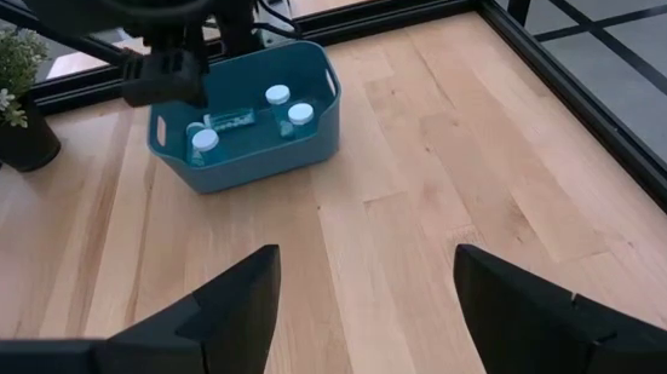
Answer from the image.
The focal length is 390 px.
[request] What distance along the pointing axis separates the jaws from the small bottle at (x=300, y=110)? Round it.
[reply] 34 cm
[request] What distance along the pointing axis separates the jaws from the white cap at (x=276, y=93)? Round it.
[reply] 35 cm
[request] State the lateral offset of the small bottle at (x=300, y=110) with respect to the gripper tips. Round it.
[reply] 4 cm left
